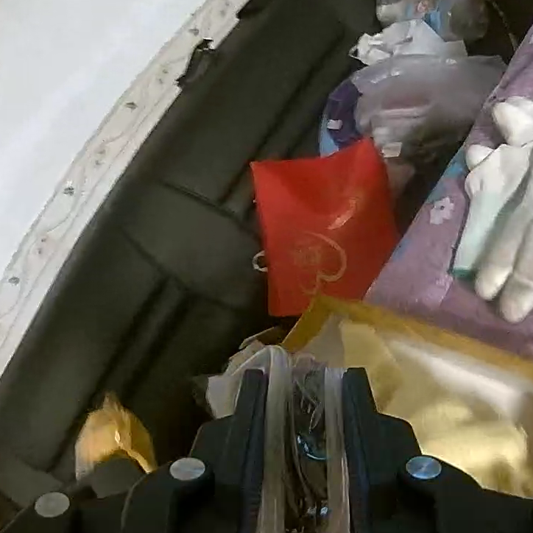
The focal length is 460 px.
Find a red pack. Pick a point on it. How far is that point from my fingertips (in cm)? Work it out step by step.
Where the fingertips would meet: at (308, 389), depth ≈ 12.9 cm
Red pack: at (327, 219), depth ≈ 70.7 cm
Forward = object depth - fingertip depth = 70.7 - 12.9 = 57.8 cm
Right of the fingertips ≈ 3.5 cm
Down from the fingertips ≈ -10.6 cm
Distance = √(forward² + right² + down²) = √(57.8² + 3.5² + (-10.6)²) = 58.9 cm
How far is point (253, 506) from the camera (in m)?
0.072
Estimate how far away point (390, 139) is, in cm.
86.9
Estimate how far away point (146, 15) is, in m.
1.079
